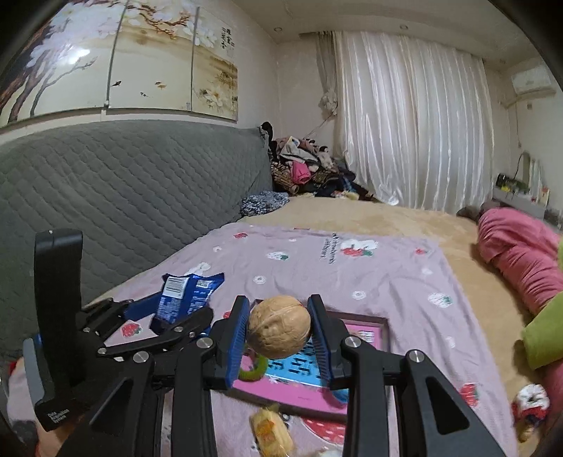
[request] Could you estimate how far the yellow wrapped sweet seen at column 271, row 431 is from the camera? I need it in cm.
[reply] 21 cm or so.
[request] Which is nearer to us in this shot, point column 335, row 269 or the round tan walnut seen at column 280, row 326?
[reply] The round tan walnut seen at column 280, row 326, I think.
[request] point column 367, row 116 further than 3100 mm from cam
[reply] No
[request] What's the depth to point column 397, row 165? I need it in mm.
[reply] About 2061 mm from the camera.
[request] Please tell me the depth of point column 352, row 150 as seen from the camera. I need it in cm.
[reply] It's about 222 cm away.
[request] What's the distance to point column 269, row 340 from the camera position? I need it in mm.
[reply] 93 mm or so.
